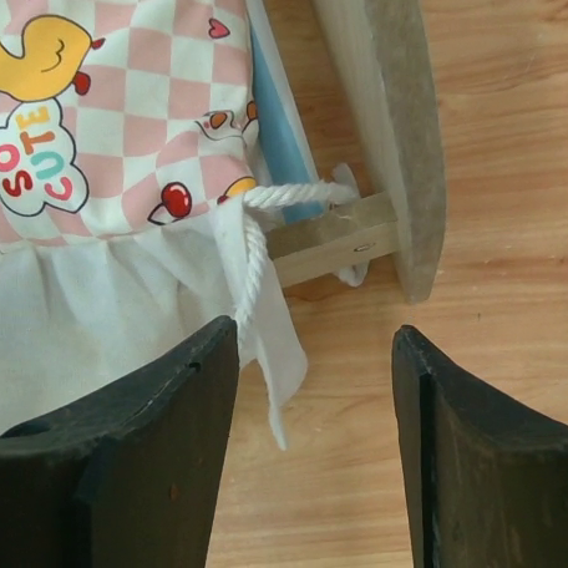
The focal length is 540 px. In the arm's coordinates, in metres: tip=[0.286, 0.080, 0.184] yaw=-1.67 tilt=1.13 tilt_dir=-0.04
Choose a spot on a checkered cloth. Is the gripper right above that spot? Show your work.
Checkered cloth: at (34, 120)
Spot straight below the gripper: (363, 369)
Offset right in the image ≈ -0.104 m
Offset up in the image ≈ 0.079 m
Image right, in the arm's axes = (cos(yaw), sin(yaw)) = (cos(-1.67), sin(-1.67)) = (-0.099, -0.995)
Image up, in the arm's axes = (-sin(yaw), cos(yaw)) = (0.995, -0.099)
Move = offset right × image right + offset up × image up = -0.104 × (-0.099, -0.995) + 0.079 × (0.995, -0.099) = (0.089, 0.096) m
New position = tip + move = (0.286, 0.080) + (0.089, 0.096) = (0.375, 0.176) m
Distance to move = √(0.089² + 0.096²) = 0.131 m
Lined up (within 0.02 m)? 0.131 ≥ 0.02, so no
